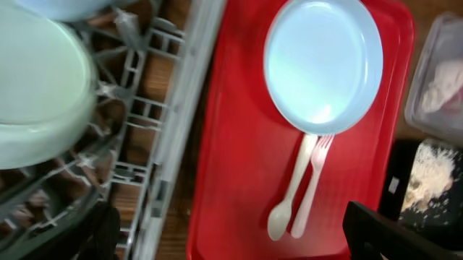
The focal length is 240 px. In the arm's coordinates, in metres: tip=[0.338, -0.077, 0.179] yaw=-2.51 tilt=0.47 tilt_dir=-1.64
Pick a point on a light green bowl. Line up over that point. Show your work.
Light green bowl: pixel (36, 86)
Going straight down, the gripper lands at: (181, 143)
Offset right in the image ≈ -0.098 m
Offset up in the image ≈ 0.054 m
Image right, in the arm's axes = (cos(yaw), sin(yaw)) = (cos(-2.51), sin(-2.51)) = (-0.807, -0.590)
Image up, in the arm's axes = (-sin(yaw), cos(yaw)) = (0.590, -0.807)
Move = offset right * image right + offset up * image up = -0.098 * (-0.807, -0.590) + 0.054 * (0.590, -0.807) = (0.111, 0.014) m
New position = tip + move = (0.338, -0.077) + (0.111, 0.014) = (0.449, -0.063) m
Length of the move = sqrt(0.111^2 + 0.014^2) = 0.112 m
Lined up before the move (within 0.02 m)? 0.112 >= 0.02, so no
